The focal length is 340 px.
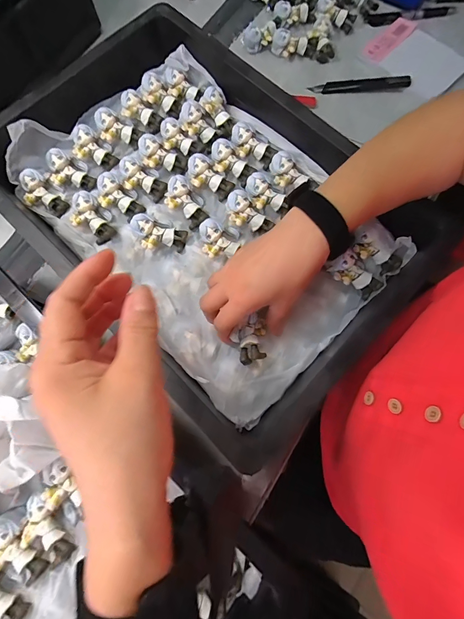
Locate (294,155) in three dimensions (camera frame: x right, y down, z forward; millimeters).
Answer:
(75, -186, 392)

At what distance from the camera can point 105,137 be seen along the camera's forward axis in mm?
413

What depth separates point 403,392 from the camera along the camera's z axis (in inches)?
10.39

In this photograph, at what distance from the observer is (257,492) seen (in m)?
0.37

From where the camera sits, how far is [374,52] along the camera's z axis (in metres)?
0.44

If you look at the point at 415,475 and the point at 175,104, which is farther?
the point at 175,104

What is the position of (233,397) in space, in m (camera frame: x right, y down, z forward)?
(0.002, 0.089, 0.353)

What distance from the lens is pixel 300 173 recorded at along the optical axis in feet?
1.30

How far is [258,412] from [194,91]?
404 millimetres

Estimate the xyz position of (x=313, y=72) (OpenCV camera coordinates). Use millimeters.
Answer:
(116, -338, 460)

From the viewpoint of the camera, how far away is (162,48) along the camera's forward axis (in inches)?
16.68

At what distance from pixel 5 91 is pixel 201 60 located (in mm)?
258

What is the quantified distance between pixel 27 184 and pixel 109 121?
0.12 meters

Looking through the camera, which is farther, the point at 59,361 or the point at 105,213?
the point at 105,213

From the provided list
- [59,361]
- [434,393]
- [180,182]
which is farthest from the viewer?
[180,182]

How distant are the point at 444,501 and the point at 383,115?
18.73 inches

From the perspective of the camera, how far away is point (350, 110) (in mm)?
466

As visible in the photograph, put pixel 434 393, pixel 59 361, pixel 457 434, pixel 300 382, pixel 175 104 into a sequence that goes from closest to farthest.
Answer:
pixel 59 361 < pixel 457 434 < pixel 434 393 < pixel 300 382 < pixel 175 104

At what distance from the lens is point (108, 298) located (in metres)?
0.21

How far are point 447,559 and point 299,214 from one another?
245mm

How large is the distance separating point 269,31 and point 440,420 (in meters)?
0.53

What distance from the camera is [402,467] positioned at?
0.24 meters
